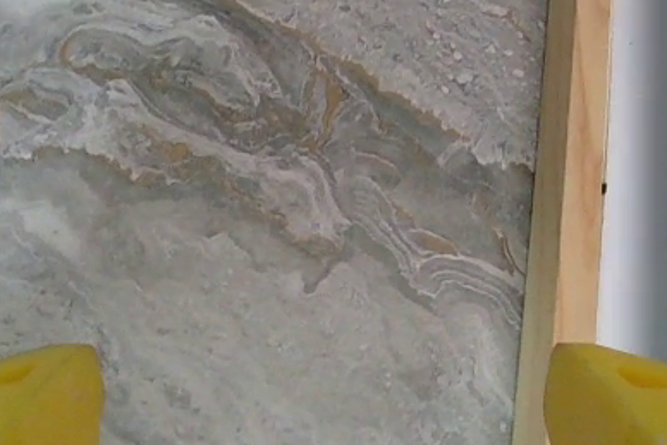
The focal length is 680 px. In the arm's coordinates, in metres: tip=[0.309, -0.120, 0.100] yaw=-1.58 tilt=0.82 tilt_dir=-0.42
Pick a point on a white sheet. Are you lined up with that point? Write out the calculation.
White sheet: at (642, 59)
Going straight down, the gripper lands at: (192, 359)
Offset right in the image ≈ 0.162 m
Offset up in the image ≈ 0.103 m
Image right, in the arm's axes = (cos(yaw), sin(yaw)) = (cos(-1.58), sin(-1.58)) = (-0.009, -1.000)
Image up, in the arm's axes = (-sin(yaw), cos(yaw)) = (1.000, -0.009)
Move = offset right × image right + offset up × image up = 0.162 × (-0.009, -1.000) + 0.103 × (1.000, -0.009) = (0.102, -0.163) m
Goal = tip + move = (0.309, -0.120) + (0.102, -0.163) = (0.411, -0.283) m
Distance to move = √(0.102² + (-0.163)²) = 0.192 m
Lined up (within 0.02 m)? 0.192 ≥ 0.02, so no
